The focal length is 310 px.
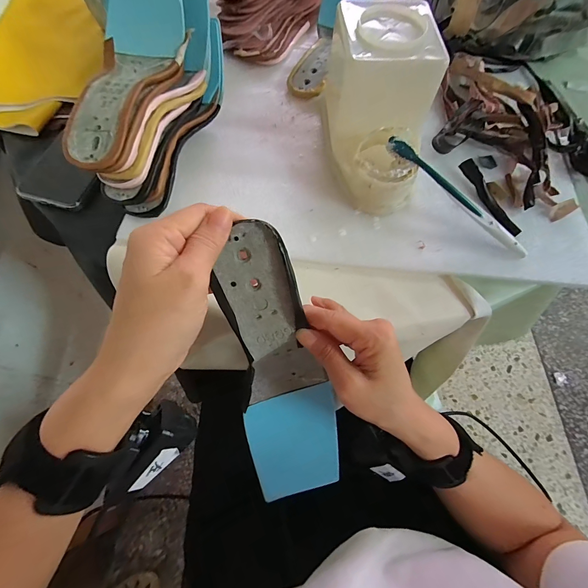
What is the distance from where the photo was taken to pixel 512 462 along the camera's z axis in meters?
0.875

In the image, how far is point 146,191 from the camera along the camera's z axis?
314mm

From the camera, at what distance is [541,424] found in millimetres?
920

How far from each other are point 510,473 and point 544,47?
0.596m

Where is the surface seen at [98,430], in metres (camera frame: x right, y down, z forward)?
(-0.103, 0.072, 0.161)

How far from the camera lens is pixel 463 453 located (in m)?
0.253

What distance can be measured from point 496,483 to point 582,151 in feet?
1.359

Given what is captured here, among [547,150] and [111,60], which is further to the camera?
[547,150]

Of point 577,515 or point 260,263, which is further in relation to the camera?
point 577,515

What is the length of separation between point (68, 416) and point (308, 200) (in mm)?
293

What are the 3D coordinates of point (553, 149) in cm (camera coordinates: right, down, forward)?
(32.7, -18.2, 38.7)

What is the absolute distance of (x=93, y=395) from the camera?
157mm

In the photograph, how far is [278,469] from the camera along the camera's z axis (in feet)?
0.933

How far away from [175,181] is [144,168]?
38mm

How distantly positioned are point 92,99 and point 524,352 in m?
1.246

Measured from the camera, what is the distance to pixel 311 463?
0.934 feet

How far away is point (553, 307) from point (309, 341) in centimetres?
122.5

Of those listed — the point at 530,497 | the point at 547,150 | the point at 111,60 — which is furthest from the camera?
the point at 547,150

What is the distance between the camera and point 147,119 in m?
0.304

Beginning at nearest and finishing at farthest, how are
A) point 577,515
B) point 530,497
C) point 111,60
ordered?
point 530,497 < point 111,60 < point 577,515

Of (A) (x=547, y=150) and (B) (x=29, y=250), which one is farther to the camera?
(B) (x=29, y=250)

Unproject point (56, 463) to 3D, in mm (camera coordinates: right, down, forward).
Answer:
(-121, 86, 156)

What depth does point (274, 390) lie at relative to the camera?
29.4cm
